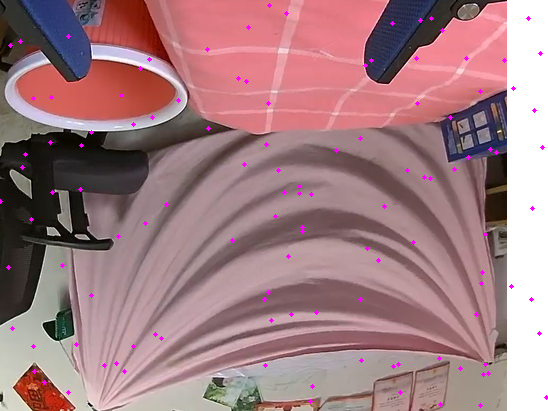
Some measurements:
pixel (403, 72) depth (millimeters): 314
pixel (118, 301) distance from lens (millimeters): 1234
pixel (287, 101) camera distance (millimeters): 432
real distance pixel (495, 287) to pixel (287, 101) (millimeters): 1456
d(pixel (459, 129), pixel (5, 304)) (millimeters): 1173
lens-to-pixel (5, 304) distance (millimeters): 729
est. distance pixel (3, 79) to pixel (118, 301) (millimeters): 1086
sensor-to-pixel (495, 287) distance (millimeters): 1204
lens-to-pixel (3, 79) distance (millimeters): 1021
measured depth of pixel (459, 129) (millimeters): 445
